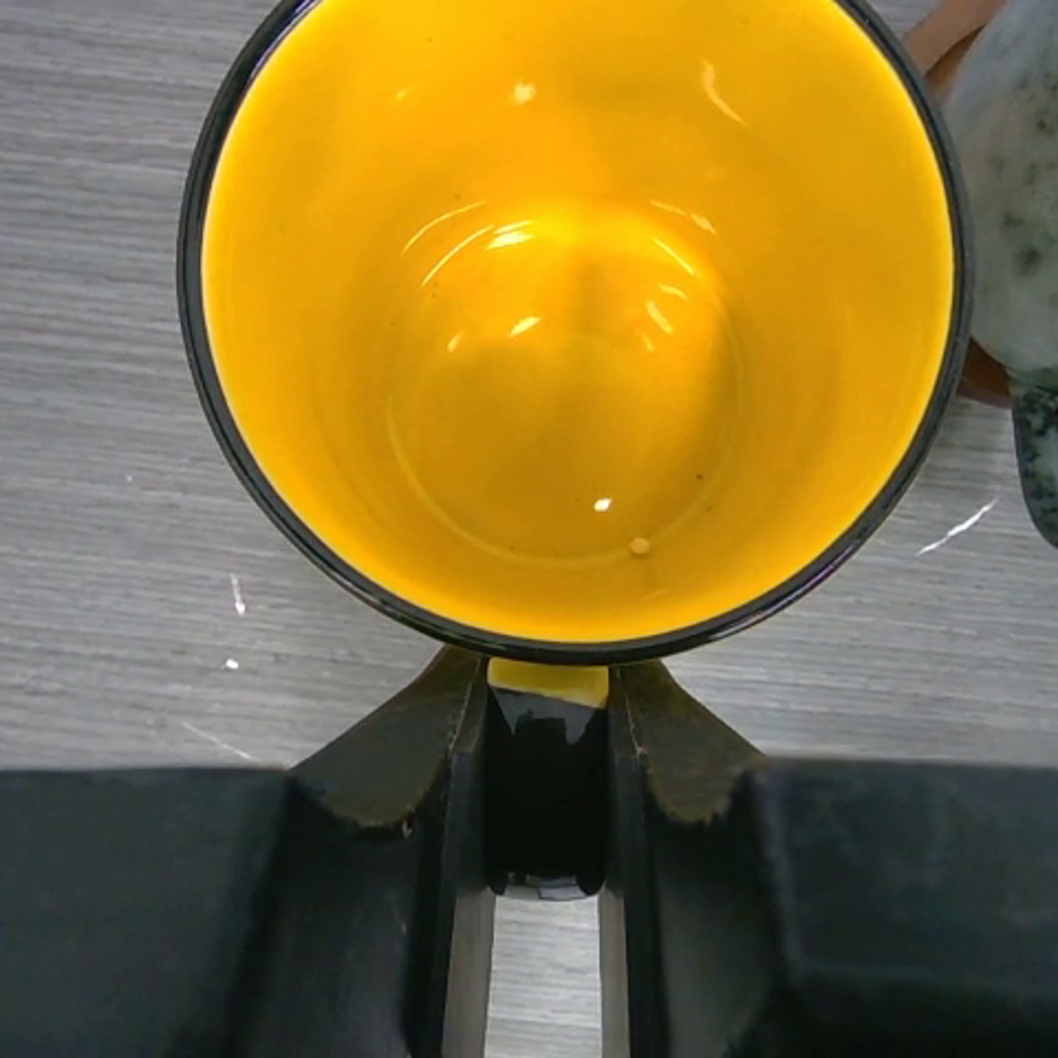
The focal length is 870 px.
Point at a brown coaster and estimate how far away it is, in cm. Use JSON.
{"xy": [944, 34], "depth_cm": 21.0}
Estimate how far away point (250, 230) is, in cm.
10.0
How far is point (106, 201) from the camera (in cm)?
21.7
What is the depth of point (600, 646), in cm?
9.4
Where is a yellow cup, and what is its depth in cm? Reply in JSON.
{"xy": [571, 296], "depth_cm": 14.5}
